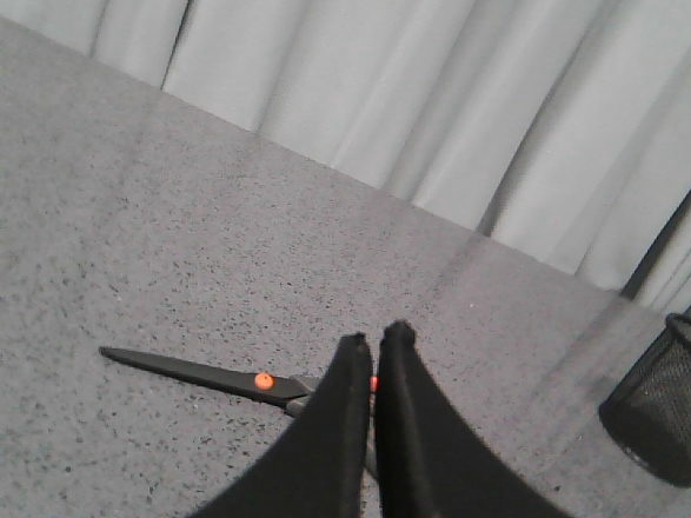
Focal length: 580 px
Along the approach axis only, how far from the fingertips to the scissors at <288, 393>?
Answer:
about 15.8 cm
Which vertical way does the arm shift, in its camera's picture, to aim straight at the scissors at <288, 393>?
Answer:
down
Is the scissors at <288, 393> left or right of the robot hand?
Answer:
left
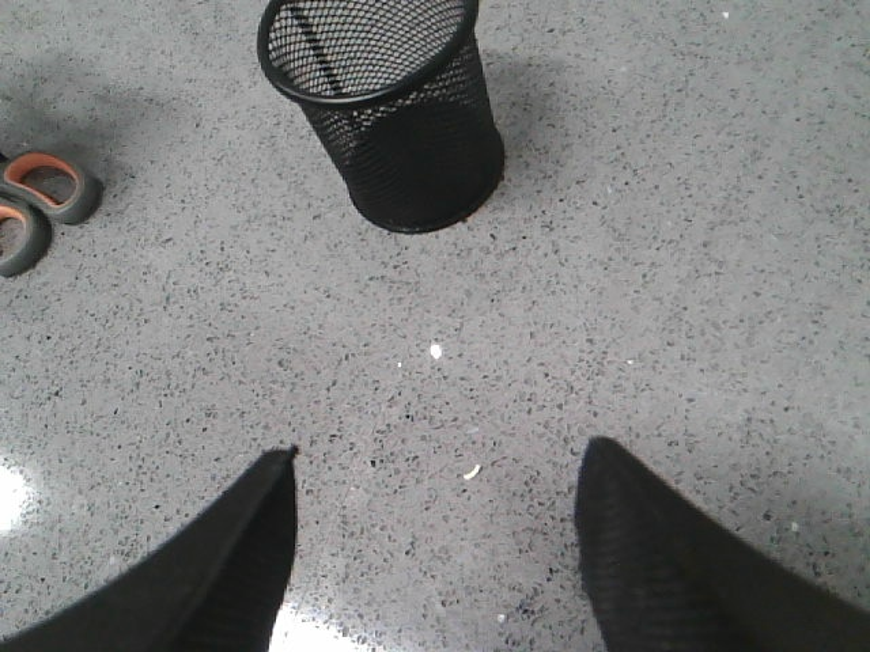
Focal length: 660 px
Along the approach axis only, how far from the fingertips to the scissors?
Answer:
about 28.6 cm
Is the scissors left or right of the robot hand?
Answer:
left
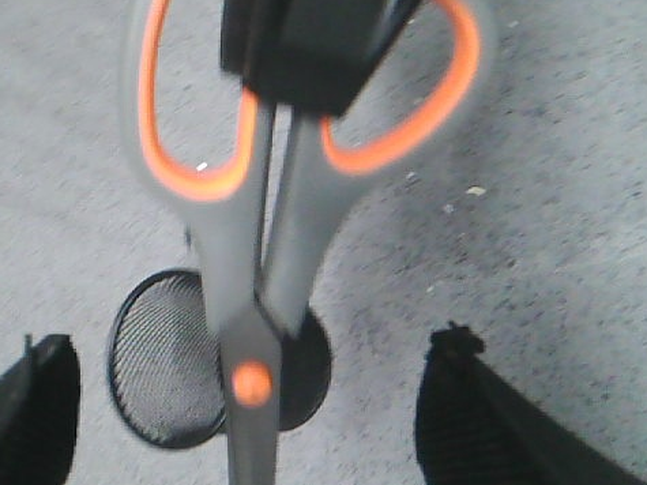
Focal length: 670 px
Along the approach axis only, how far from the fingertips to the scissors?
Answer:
about 3.6 cm
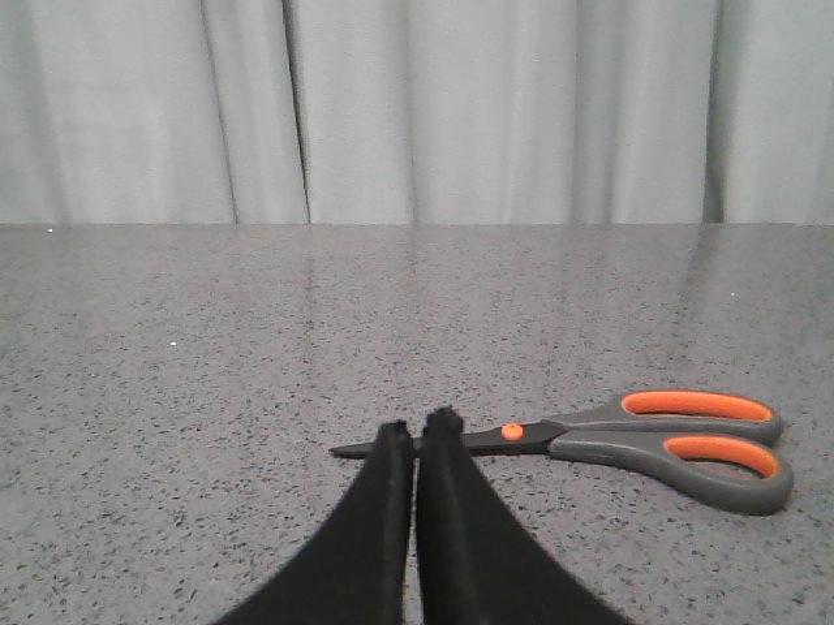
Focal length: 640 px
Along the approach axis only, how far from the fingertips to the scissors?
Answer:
about 14.5 cm
